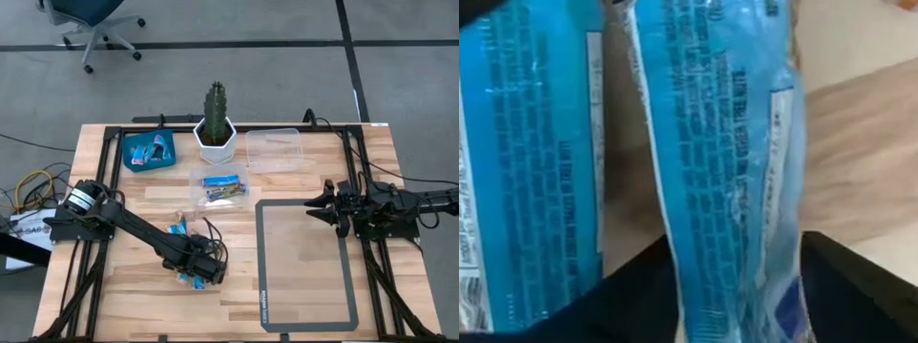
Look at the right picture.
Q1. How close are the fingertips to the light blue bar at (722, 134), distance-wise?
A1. Estimated at 43 millimeters.

